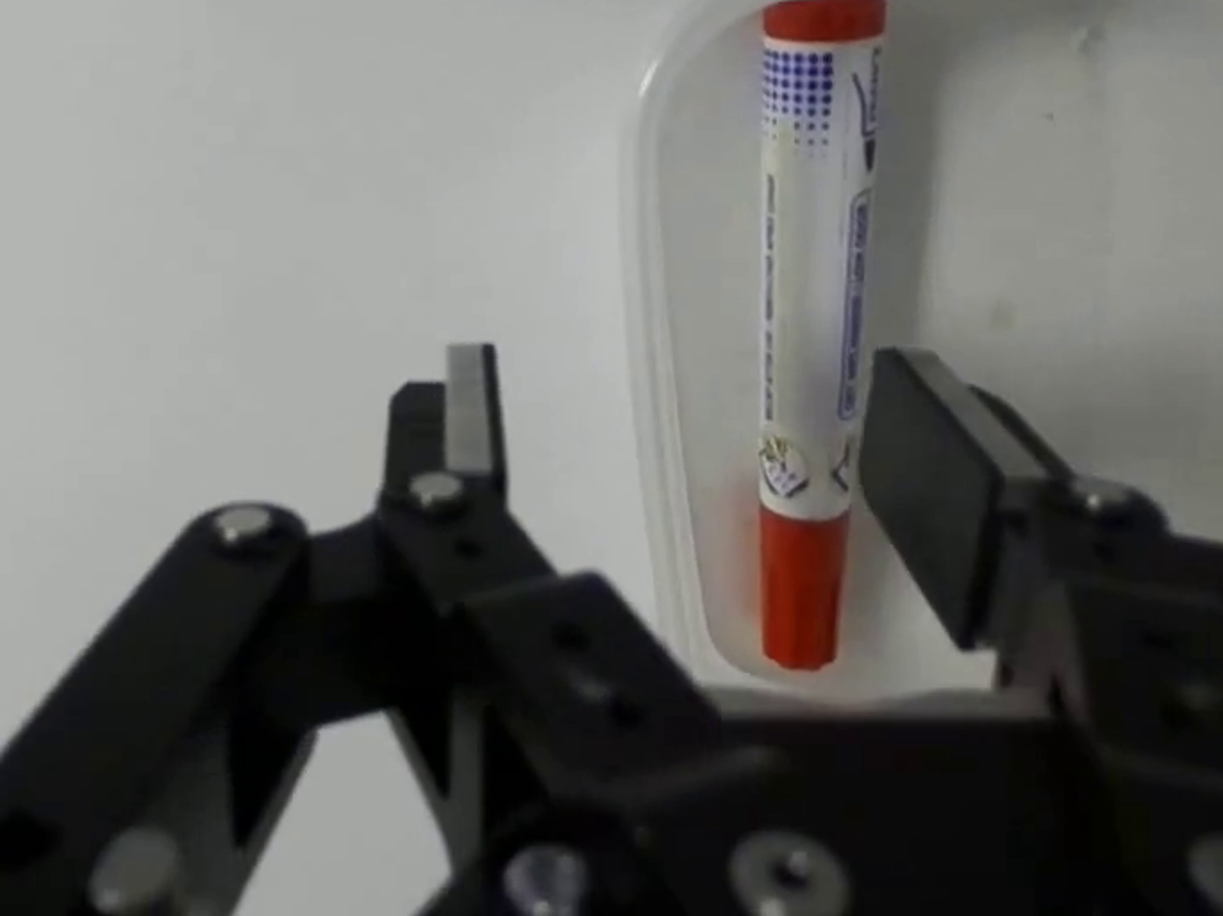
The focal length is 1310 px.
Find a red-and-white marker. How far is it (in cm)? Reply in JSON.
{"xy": [816, 291], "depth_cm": 23.2}
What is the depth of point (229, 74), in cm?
22.7
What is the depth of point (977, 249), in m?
0.243
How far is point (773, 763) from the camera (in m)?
0.087
